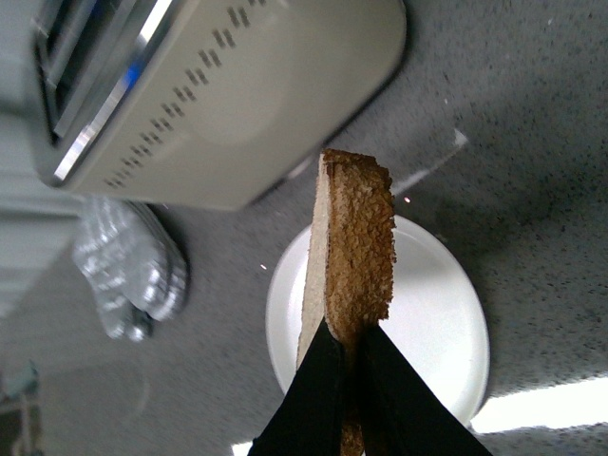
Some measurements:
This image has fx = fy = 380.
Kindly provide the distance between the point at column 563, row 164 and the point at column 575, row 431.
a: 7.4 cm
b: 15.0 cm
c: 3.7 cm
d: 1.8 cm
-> b: 15.0 cm
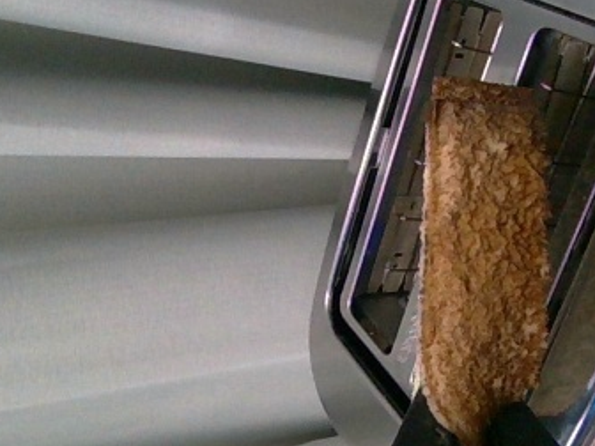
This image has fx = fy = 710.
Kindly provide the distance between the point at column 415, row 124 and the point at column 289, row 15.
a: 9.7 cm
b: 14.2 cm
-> a: 9.7 cm
